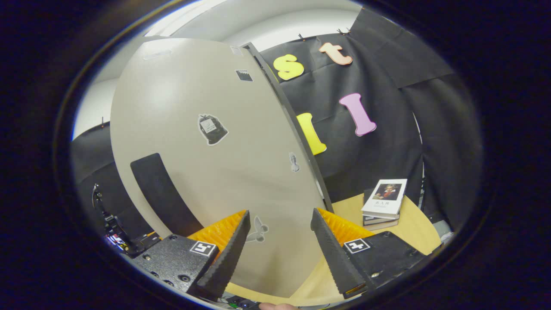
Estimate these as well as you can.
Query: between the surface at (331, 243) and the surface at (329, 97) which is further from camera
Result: The surface at (329, 97)
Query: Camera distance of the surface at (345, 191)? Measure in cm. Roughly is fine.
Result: 80 cm
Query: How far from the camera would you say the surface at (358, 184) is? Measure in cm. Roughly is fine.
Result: 78 cm
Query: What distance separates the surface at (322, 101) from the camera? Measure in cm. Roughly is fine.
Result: 80 cm
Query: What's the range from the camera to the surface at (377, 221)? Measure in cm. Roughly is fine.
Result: 39 cm
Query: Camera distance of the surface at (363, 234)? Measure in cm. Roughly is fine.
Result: 8 cm
